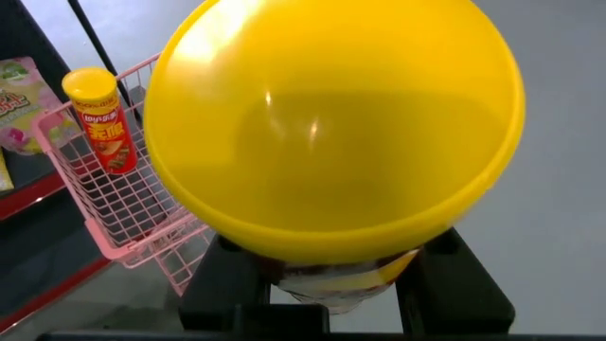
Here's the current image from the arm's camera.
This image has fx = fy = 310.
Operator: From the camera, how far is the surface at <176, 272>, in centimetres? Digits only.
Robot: 101.0
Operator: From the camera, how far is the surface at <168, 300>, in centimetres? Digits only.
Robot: 106.7
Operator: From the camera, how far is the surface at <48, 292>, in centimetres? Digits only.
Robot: 94.0
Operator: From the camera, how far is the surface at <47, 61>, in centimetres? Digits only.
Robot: 78.7
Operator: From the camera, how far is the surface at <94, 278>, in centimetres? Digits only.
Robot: 104.7
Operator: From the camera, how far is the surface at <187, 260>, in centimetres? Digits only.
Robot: 108.4
